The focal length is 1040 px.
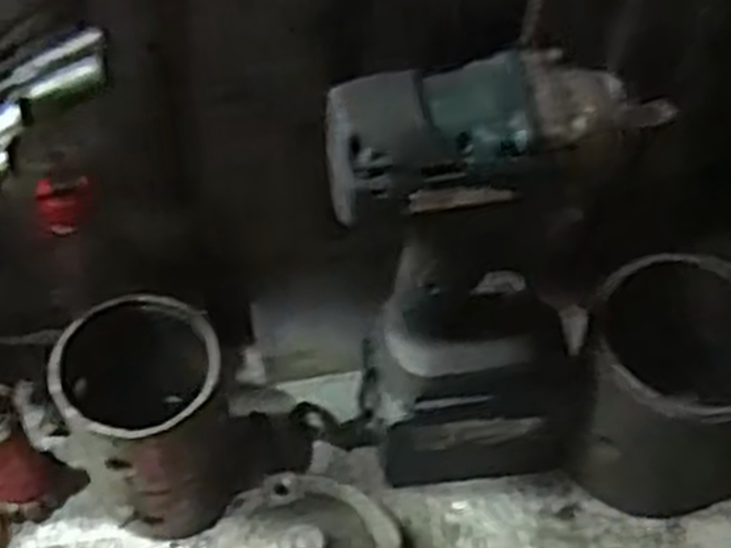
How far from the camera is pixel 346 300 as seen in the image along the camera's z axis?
66.5 centimetres

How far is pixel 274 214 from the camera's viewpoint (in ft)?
2.017

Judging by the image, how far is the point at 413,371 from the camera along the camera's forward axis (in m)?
0.565

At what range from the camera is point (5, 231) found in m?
0.611

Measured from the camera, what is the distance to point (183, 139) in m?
0.578

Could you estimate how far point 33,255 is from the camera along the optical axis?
60.8cm

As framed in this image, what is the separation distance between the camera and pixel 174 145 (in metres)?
0.578

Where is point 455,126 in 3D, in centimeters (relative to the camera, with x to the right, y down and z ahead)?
(3.6, -5.9, 43.9)

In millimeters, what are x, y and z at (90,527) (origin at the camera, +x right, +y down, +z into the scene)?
(-173, 159, 630)

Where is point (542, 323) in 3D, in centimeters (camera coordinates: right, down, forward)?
(9.8, 3.0, 59.7)

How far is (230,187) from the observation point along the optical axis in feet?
1.974

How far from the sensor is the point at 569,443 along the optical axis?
0.615 metres

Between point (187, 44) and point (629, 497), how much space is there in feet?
1.222
